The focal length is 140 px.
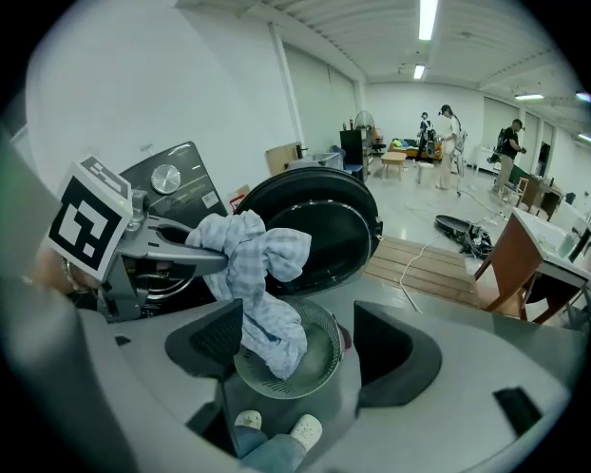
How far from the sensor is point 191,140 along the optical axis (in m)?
0.784

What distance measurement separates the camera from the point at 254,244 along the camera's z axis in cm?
16.8

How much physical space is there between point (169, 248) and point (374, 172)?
4.069 meters

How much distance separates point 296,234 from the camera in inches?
7.44

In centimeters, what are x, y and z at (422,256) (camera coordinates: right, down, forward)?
(101.0, 16.8, 91.3)

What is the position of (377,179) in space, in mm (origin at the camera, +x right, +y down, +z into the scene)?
(1824, -1276, 2788)

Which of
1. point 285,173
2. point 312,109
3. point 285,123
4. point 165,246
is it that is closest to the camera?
point 165,246

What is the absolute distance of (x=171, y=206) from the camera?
0.259 m

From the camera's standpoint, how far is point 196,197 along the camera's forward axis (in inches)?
11.96

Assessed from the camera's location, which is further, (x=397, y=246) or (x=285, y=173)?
(x=397, y=246)

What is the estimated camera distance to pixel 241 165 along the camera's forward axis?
117.5 cm

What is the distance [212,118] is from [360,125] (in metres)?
3.000

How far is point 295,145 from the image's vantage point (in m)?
1.602

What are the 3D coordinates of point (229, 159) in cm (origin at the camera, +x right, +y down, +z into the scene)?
(-56.3, -65.5, 106.7)

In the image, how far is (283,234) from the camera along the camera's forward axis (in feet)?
0.605

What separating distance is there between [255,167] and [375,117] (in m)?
4.954

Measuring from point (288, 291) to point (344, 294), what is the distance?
0.435 meters

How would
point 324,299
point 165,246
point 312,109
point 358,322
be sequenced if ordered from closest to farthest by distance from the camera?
point 358,322 < point 165,246 < point 324,299 < point 312,109

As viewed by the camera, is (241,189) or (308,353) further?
(241,189)

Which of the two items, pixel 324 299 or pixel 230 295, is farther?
pixel 324 299

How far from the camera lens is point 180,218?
0.281 meters

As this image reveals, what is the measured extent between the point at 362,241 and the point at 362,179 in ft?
8.258

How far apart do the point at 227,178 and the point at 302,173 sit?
1078 mm
